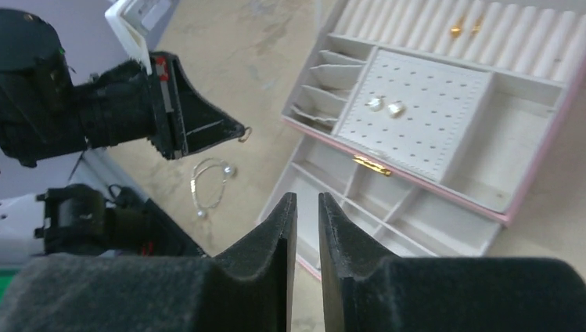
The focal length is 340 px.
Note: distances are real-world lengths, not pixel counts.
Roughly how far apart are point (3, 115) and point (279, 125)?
283 millimetres

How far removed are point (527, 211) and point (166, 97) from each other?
337 millimetres

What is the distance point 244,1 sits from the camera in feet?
1.846

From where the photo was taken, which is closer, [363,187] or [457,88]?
[457,88]

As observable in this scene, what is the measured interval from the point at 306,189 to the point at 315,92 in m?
0.120

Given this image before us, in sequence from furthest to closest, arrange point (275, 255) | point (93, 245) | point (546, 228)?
point (93, 245) → point (546, 228) → point (275, 255)

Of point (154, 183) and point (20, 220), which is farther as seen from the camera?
point (154, 183)

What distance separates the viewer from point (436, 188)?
25.7cm

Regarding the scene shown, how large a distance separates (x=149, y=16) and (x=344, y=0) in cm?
19.0

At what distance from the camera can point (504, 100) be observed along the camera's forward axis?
274mm

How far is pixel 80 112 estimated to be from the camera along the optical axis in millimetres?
286

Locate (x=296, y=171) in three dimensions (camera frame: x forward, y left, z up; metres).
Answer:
(0.407, -0.005, -0.006)

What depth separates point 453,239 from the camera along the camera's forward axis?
304 mm

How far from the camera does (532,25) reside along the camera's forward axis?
9.99 inches

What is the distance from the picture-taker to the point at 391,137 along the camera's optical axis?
0.950 feet

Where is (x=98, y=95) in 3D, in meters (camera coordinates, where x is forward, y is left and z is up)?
(0.293, 0.164, 0.059)

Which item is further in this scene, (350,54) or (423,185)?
(350,54)

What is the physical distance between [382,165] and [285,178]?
145 millimetres

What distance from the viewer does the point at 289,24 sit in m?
0.494

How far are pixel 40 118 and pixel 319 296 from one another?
11.95 inches

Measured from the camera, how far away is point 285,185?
0.408m

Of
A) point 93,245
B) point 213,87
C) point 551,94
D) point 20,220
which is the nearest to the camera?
point 551,94

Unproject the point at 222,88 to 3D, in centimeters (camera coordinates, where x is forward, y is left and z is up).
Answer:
(54.3, 11.1, 12.2)
